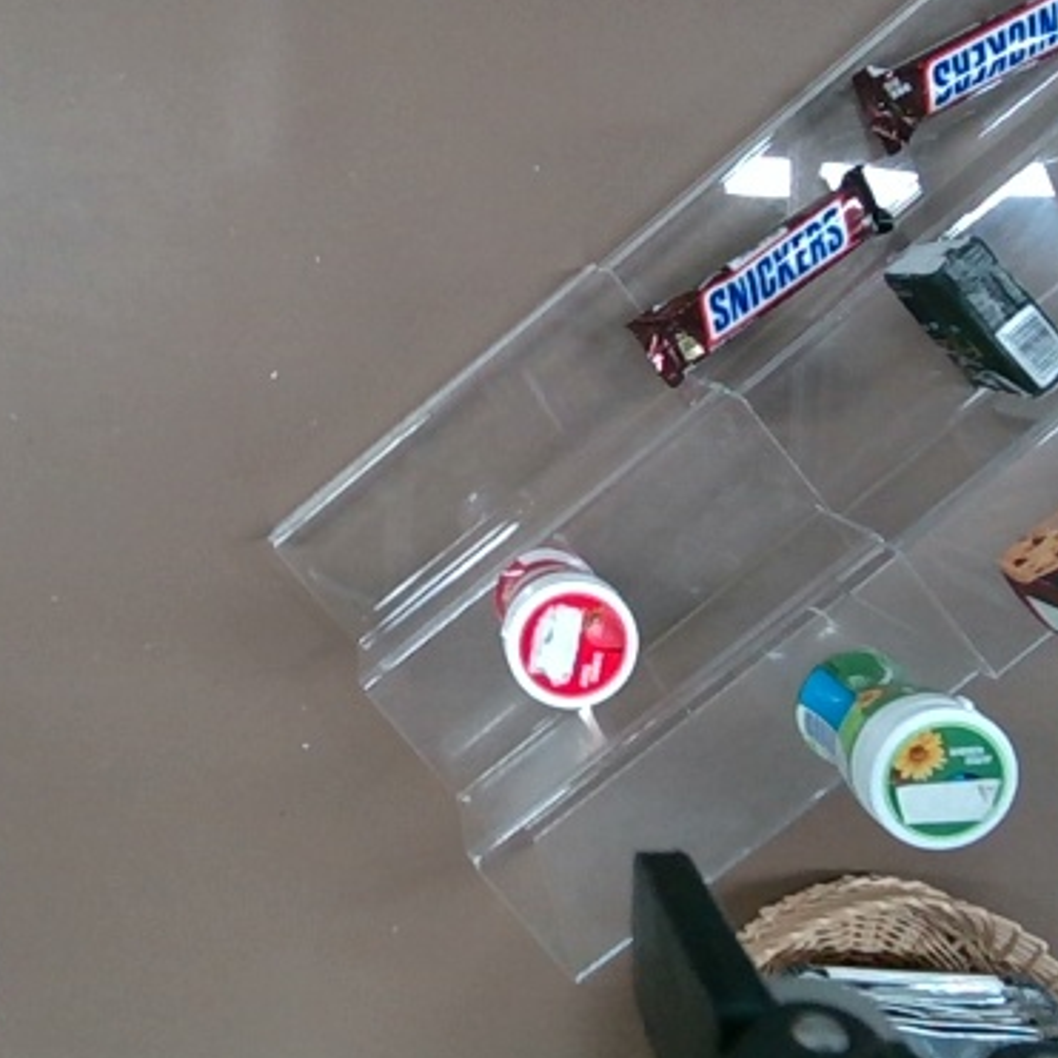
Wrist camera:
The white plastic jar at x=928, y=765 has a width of 0.046 m.
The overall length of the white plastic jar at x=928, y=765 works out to 0.081 m.
